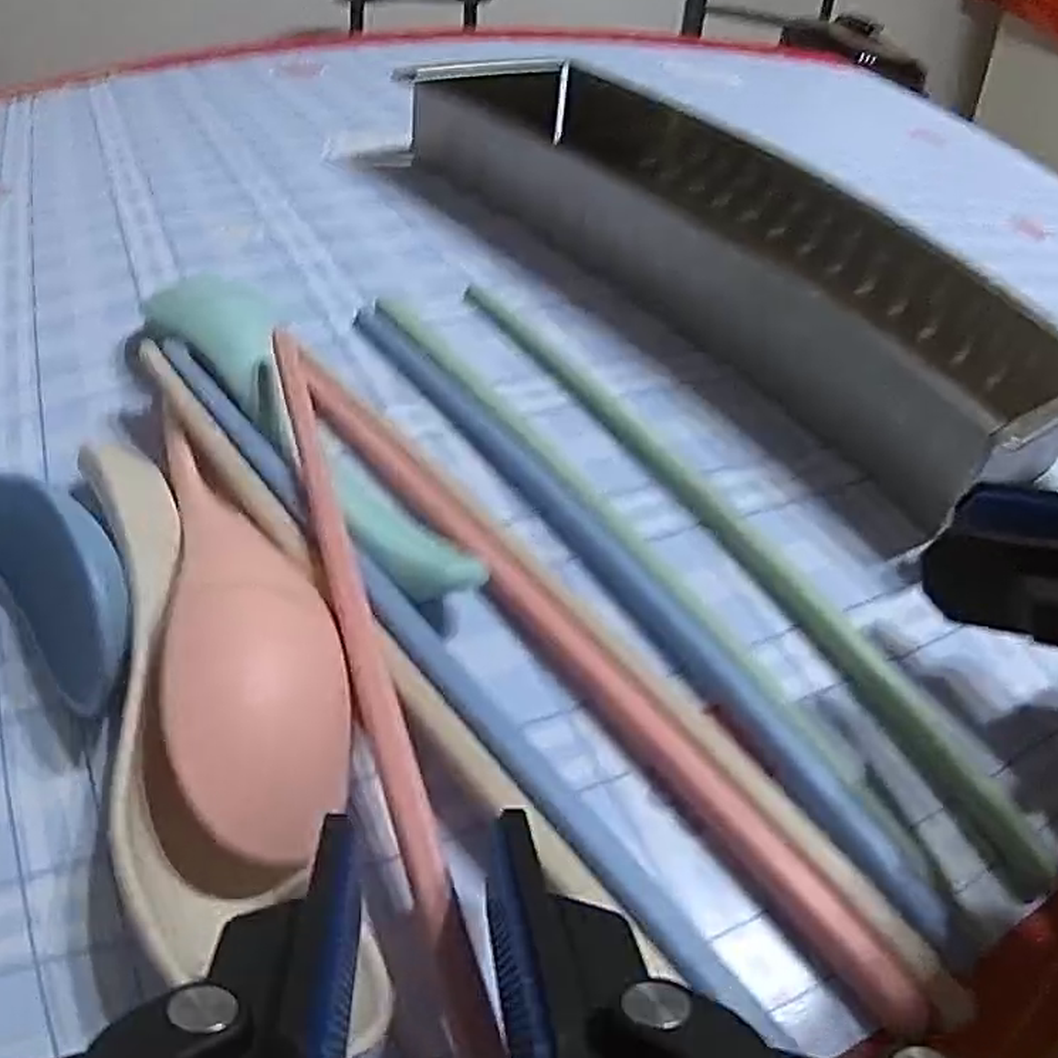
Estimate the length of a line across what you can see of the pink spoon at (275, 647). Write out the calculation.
Real span ≈ 3.0 cm
Endpoints: (161, 647), (340, 647)
Apparent span = 340 - 161 = 179 px
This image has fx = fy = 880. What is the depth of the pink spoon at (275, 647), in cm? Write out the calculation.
Distance = focal length × real span / apparent span = 880 × 3.0 / 179 = 14.7 cm
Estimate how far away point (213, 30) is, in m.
1.052
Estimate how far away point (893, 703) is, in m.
0.165
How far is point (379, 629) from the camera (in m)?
0.161
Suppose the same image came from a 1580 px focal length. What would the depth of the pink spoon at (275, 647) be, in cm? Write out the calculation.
Distance = focal length × real span / apparent span = 1580 × 3.0 / 179 = 26.5 cm
